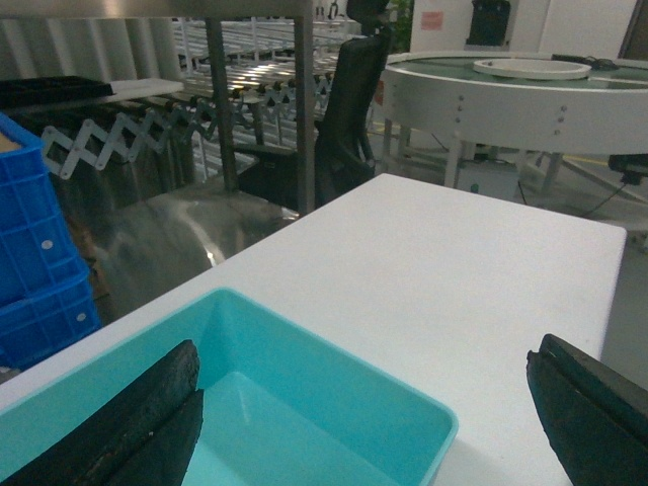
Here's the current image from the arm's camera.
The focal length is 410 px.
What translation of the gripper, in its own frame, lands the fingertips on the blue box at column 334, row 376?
0.7 cm to the left, 17.4 cm down, 15.0 cm forward
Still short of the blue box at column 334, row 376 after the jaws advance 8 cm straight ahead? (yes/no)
yes
